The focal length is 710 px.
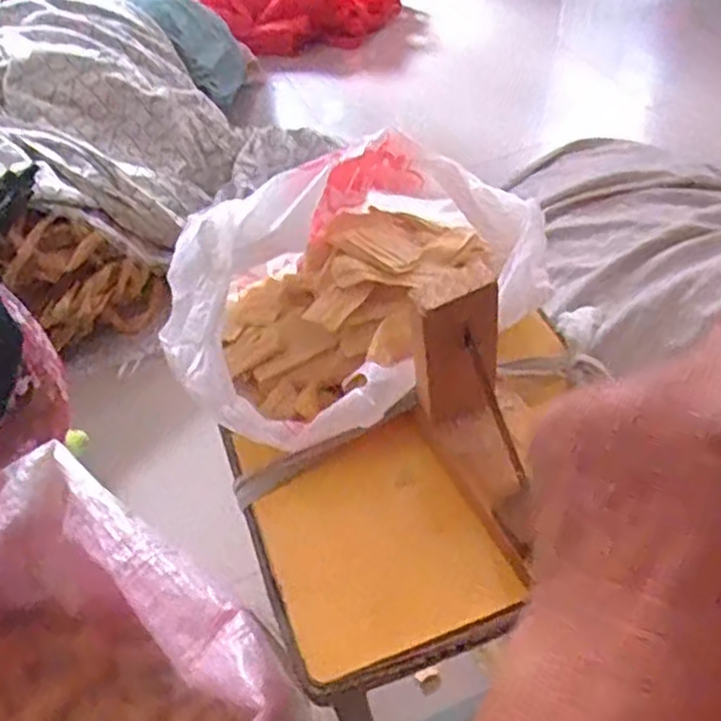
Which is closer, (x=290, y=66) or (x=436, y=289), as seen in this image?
(x=436, y=289)

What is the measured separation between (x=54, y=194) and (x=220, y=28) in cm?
55.4

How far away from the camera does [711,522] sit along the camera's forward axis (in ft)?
0.524

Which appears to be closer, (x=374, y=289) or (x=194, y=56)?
(x=374, y=289)

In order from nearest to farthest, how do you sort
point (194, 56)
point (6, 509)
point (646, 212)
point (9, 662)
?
point (6, 509)
point (9, 662)
point (646, 212)
point (194, 56)

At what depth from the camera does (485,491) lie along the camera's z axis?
389 millimetres

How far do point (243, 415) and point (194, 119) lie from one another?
2.967 feet

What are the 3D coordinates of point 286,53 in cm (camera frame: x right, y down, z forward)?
(-16.8, -69.3, 160.0)

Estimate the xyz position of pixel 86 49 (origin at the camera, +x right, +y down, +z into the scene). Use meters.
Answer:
(-0.422, -0.479, 1.092)

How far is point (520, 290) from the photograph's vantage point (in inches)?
17.04

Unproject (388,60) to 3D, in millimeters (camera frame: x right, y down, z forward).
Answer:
(62, -664, 1567)

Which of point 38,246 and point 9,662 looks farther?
point 38,246

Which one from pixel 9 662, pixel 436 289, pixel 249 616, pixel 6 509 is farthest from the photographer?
pixel 9 662

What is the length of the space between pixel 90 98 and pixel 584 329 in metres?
0.916

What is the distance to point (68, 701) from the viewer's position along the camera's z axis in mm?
503

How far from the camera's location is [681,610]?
0.164 m

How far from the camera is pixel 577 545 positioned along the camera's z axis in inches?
7.24

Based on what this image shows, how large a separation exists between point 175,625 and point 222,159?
3.162 ft

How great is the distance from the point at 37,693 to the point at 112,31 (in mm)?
1005

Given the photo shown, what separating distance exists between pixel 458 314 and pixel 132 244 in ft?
2.572

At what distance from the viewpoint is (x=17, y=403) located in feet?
2.085

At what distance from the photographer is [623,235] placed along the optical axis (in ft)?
2.753

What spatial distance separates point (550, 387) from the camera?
1.448ft
